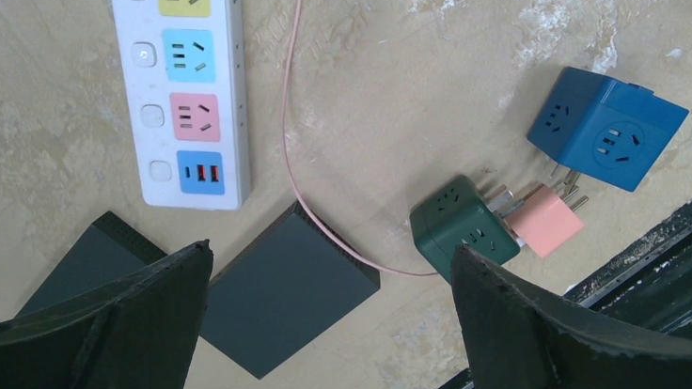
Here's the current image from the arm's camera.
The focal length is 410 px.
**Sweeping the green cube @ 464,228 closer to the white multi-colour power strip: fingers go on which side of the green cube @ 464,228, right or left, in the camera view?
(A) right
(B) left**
A

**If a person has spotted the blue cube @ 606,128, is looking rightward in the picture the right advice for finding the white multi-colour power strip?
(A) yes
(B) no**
B

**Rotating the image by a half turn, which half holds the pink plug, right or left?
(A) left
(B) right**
A

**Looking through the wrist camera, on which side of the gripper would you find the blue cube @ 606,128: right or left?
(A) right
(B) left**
A

